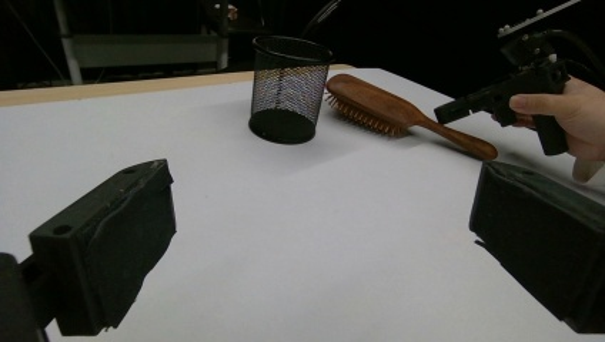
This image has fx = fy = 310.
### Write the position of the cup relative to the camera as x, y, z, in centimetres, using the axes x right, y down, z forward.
(-0.9, -10.7, 30.0)

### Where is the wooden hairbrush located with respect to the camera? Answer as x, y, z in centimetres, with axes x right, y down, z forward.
(9.1, -7.9, 39.3)

